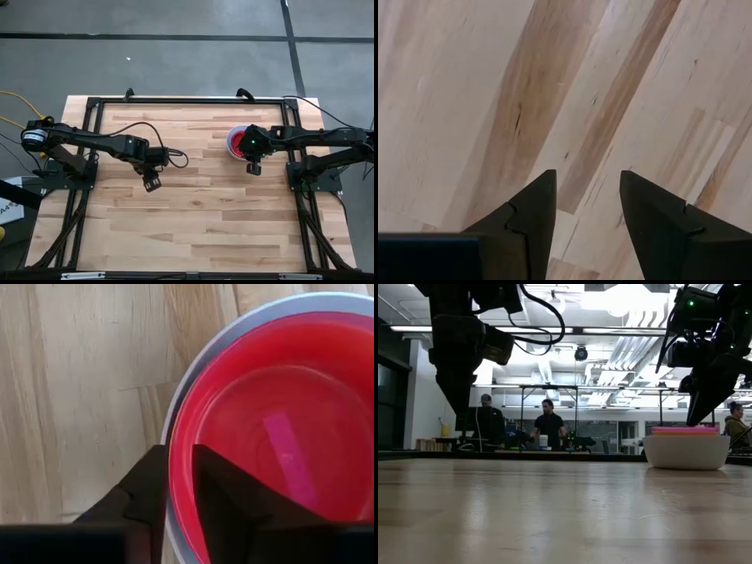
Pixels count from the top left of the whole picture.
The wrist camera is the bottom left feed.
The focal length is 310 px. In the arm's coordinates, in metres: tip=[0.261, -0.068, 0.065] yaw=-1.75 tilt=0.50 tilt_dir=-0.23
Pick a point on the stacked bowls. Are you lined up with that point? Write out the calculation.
Stacked bowls: at (301, 430)
Going straight down, the gripper lands at: (167, 453)
Gap right in the image ≈ 0.063 m
Gap up in the image ≈ 0.011 m
Image right, in the arm's axes = (cos(yaw), sin(yaw)) = (cos(-1.75), sin(-1.75)) = (-0.178, -0.984)
Image up, in the arm's axes = (-sin(yaw), cos(yaw)) = (0.984, -0.178)
Move = gap right * image right + gap up * image up = 0.063 * (-0.178, -0.984) + 0.011 * (0.984, -0.178) = (0.000, -0.064) m
New position = tip + move = (0.261, -0.068) + (0.000, -0.064) = (0.261, -0.132) m
Distance to move = sqrt(0.000^2 + (-0.064)^2) = 0.064 m
Lined up (within 0.02 m)? 0.064 >= 0.02, so no
